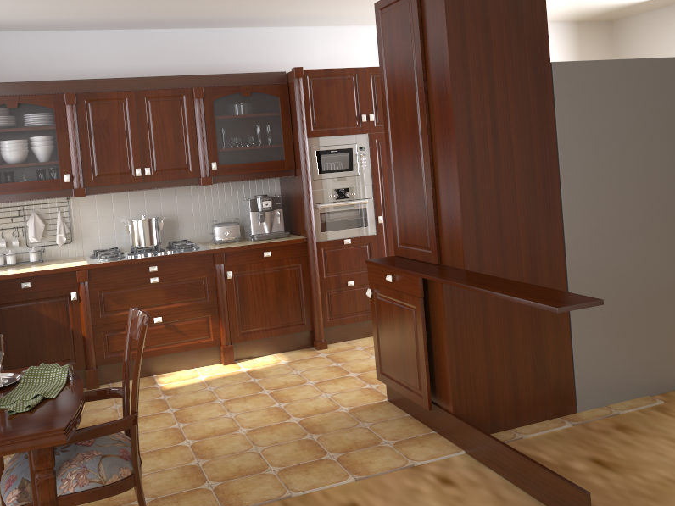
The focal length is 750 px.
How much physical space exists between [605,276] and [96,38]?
386 centimetres

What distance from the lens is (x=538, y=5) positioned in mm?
3549

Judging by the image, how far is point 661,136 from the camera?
3881 mm

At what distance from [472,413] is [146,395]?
215 cm

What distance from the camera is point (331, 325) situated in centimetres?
559

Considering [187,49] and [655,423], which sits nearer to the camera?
[655,423]

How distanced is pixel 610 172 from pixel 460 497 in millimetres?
1794

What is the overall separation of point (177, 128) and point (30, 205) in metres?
1.18

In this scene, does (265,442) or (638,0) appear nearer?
(265,442)

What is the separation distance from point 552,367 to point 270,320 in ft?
7.44

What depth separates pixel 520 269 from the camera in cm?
363

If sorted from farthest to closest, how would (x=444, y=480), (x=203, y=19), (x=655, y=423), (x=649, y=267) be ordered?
1. (x=203, y=19)
2. (x=649, y=267)
3. (x=655, y=423)
4. (x=444, y=480)

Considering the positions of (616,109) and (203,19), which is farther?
(203,19)

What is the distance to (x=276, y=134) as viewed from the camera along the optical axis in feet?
17.8

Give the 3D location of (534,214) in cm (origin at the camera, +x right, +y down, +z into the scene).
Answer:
(96, -19, 364)

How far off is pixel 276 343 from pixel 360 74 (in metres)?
2.07

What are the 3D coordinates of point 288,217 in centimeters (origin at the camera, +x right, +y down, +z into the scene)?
(-38, -28, 583)

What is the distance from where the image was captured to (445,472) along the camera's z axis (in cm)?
330

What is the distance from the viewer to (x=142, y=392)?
481cm

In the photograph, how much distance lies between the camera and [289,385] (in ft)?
15.4

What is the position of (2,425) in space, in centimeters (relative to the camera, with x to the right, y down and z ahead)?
(-86, 44, 198)

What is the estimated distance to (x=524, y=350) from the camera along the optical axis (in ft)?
12.1

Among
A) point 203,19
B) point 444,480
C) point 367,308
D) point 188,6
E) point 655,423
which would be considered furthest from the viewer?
point 367,308
